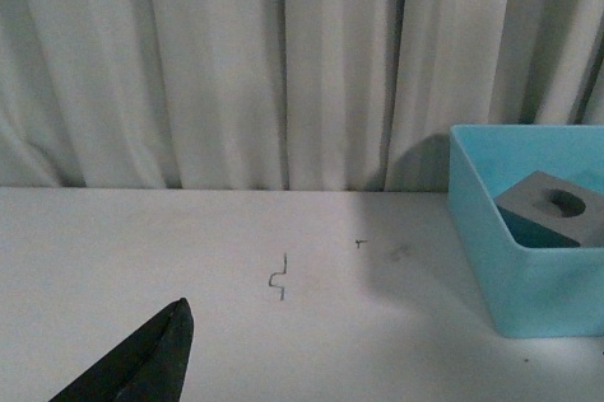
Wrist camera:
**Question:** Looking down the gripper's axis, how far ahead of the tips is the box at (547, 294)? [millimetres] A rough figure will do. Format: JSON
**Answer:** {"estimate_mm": 235}

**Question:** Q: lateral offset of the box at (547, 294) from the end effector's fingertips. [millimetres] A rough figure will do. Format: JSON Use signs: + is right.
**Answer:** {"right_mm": 155}

